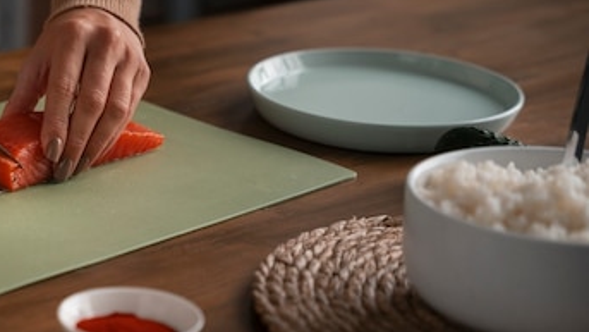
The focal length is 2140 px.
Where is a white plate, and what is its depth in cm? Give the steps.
Position in the image: (380, 97)
Endpoints: (249, 90), (521, 104)
Size in the image = √((521 − 249)² + (104 − 90)²) = 272 px
Actual size ≈ 21.1 cm
Distance = focal length × actual size ÷ size in the image = 2140 × 21.1 ÷ 272 = 166.0 cm
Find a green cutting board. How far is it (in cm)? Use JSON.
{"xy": [35, 212], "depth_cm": 144.6}
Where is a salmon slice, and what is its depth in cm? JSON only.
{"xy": [35, 155], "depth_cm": 149.6}
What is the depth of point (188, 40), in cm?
184.5
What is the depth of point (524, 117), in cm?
164.1
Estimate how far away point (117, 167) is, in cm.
153.6
